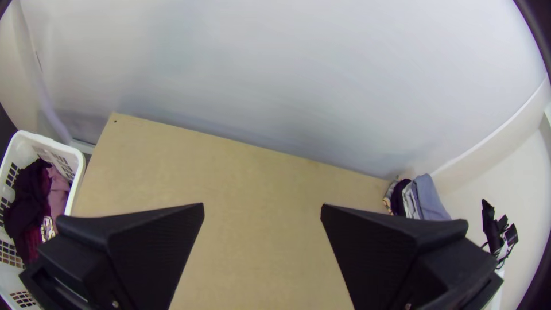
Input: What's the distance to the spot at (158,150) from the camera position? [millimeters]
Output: That's 428 millimeters.
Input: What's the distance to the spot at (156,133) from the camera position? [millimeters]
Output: That's 444 millimeters.
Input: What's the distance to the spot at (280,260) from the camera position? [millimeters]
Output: That's 413 millimeters.
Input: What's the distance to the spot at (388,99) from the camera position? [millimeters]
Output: That's 461 millimeters.
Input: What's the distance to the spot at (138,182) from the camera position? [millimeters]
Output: That's 375 millimeters.
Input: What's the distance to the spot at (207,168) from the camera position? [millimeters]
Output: That's 457 millimeters.
